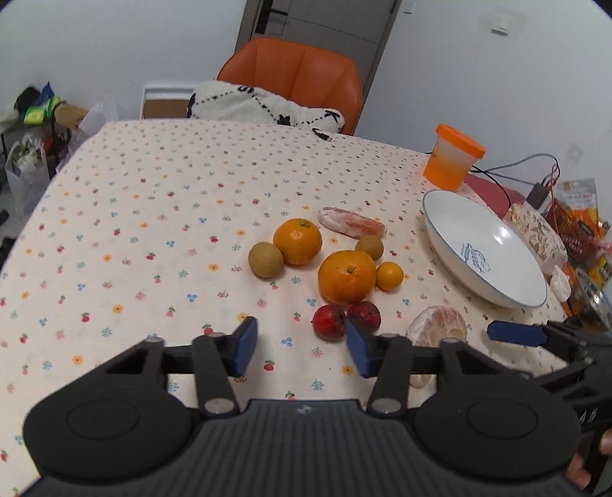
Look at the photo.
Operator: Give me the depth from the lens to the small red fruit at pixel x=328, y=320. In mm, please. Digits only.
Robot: 181
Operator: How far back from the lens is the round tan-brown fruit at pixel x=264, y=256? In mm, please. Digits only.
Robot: 208
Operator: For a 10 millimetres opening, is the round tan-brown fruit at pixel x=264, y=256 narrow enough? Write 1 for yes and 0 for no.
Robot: 0
